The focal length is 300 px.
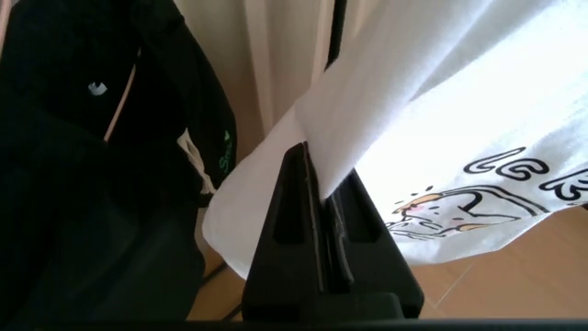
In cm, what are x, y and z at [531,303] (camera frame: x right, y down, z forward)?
(87.4, 50.1, 107.6)

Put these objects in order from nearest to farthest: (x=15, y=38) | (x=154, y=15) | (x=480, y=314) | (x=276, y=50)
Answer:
(x=15, y=38)
(x=154, y=15)
(x=276, y=50)
(x=480, y=314)

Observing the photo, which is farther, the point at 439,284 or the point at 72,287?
the point at 439,284

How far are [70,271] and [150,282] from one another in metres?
0.123

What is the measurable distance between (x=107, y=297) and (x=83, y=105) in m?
0.192

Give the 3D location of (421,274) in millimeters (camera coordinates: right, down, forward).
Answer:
(506, 421, 1156)

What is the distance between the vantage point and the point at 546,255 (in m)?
1.174

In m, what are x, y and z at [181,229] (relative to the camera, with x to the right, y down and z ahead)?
(-0.142, 0.081, 0.384)

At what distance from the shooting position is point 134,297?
322mm

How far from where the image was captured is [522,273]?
114.0cm

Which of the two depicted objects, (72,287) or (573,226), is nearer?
(72,287)

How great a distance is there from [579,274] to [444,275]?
0.501m

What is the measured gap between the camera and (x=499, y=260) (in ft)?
3.847

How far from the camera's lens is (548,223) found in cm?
124.6

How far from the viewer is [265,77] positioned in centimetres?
83.6

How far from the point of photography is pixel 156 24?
1.162 feet

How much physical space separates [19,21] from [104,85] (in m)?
0.096

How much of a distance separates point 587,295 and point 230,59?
4.842ft

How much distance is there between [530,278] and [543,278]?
47 millimetres

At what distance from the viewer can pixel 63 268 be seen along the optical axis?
0.747ft

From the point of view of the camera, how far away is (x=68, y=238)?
0.229 metres

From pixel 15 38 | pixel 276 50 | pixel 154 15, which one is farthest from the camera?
pixel 276 50
